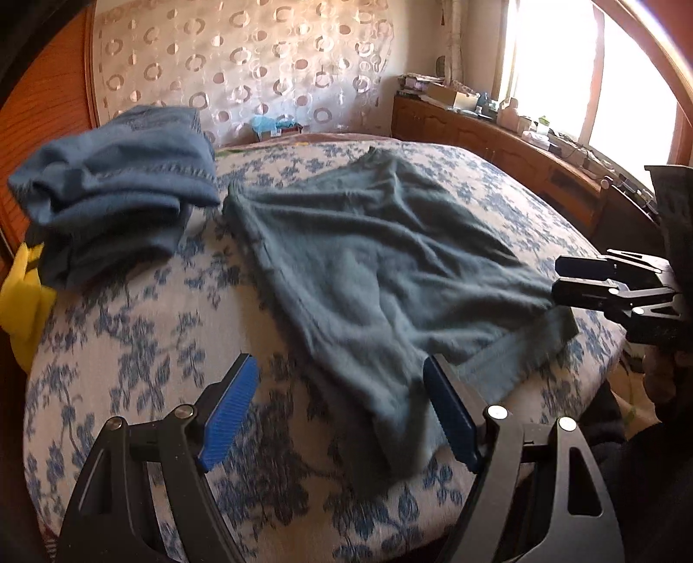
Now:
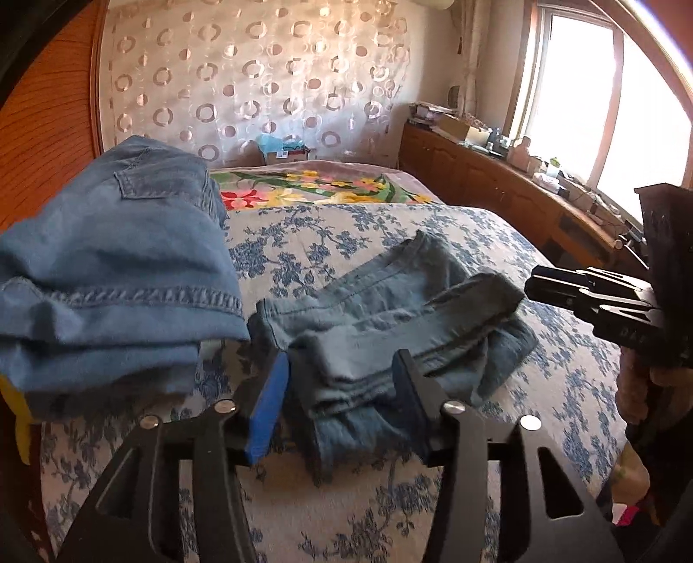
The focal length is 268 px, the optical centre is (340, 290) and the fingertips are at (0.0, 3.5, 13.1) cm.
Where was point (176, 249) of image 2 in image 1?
[172, 143]
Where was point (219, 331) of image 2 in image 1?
[197, 193]
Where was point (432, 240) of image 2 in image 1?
[383, 151]
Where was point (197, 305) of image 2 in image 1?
[182, 174]
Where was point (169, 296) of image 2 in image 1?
[164, 168]
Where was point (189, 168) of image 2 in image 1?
[182, 112]
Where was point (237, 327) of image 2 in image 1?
[211, 192]
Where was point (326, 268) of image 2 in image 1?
[294, 178]
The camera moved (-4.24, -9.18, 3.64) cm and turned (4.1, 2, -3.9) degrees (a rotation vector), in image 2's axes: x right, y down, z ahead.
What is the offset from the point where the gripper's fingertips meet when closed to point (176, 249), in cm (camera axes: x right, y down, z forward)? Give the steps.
Same point in image 1: (172, 143)
Lens distortion: too large to triangulate
Estimated depth ≈ 12.7 cm
Right of the camera ≈ -9.1 cm
Down from the camera ≈ -2.3 cm
Offset = (right, down, depth) - fingertips = (-9.1, -2.3, 12.7) - (0.0, 3.5, 13.1) = (-9.1, -5.8, -0.4) cm
Between the fingers? no
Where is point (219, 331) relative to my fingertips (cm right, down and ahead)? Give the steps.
Same point in image 1: (197, 193)
Lens distortion: too large to triangulate
Estimated depth ≈ 13.3 cm
Right of the camera ≈ -6.5 cm
Down from the camera ≈ 2.2 cm
Offset = (right, down, depth) - fingertips = (-6.5, 2.2, 13.3) - (0.0, 3.5, 13.1) = (-6.5, -1.3, 0.2) cm
Between the fingers? no
